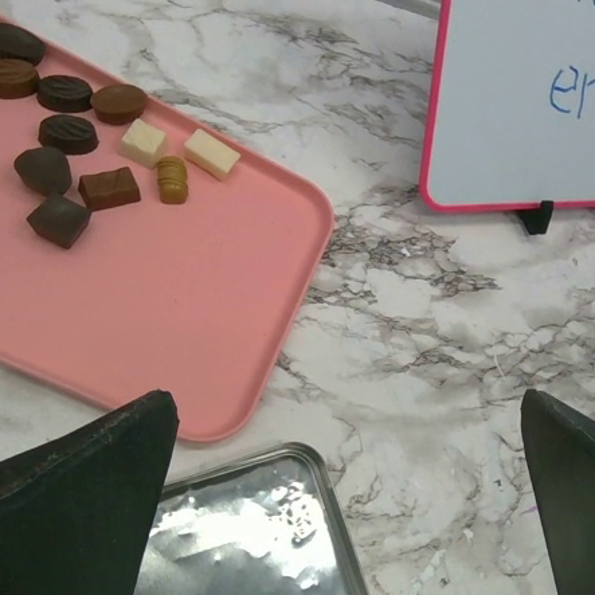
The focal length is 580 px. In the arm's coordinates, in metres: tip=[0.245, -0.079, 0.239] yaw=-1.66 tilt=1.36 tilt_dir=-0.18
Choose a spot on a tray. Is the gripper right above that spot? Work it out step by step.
Tray: at (141, 312)
Where the gripper would land: (210, 526)
Gap right in the image ~ -0.059 m
Gap up in the image ~ 0.127 m
Image right, in the arm's axes = (cos(yaw), sin(yaw)) = (cos(-1.66), sin(-1.66)) = (-0.089, -0.996)
Image up, in the arm's axes = (-sin(yaw), cos(yaw)) = (0.996, -0.089)
Move = gap right * image right + gap up * image up = -0.059 * (-0.089, -0.996) + 0.127 * (0.996, -0.089) = (0.132, 0.047) m
Goal = tip + move = (0.245, -0.079) + (0.132, 0.047) = (0.377, -0.032) m
Length of the move = sqrt(0.132**2 + 0.047**2) = 0.140 m
Lined up (within 0.02 m)? 0.140 >= 0.02, so no
